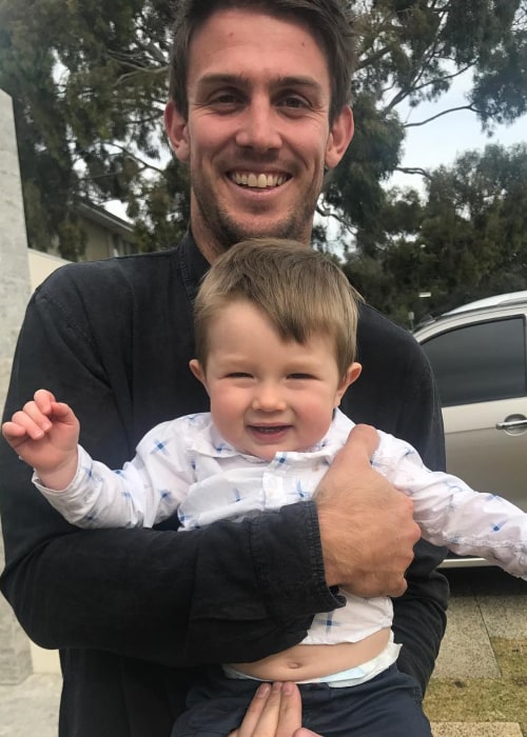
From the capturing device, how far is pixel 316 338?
1.54m

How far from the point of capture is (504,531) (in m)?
1.50

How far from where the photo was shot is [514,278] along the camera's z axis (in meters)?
18.9

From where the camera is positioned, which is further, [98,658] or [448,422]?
[448,422]

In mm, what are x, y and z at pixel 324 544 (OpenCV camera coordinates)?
(120, 350, 1339)

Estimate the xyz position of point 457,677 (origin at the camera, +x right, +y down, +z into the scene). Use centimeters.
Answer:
(121, 193, 422)

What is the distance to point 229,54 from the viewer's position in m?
1.79

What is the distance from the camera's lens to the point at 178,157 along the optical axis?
210 centimetres

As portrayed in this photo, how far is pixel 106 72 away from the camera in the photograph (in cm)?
1802

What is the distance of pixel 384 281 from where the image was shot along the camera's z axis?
61.4 ft

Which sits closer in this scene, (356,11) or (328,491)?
(328,491)

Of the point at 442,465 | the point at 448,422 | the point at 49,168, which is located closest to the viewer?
the point at 442,465

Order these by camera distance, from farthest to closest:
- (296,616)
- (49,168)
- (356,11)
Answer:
(49,168)
(356,11)
(296,616)

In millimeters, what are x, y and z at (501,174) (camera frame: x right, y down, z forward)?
(6977, -5708, 19844)

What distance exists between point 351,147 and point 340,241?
2.64 m

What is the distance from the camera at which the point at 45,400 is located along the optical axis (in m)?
1.26

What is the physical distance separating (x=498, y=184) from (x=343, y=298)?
1994cm

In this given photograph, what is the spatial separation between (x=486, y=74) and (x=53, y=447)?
21081 mm

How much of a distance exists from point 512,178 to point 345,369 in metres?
20.3

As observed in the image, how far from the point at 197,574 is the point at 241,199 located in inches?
40.4

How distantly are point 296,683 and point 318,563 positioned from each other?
310 millimetres

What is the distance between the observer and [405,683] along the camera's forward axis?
59.9 inches

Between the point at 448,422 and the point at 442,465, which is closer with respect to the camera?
the point at 442,465
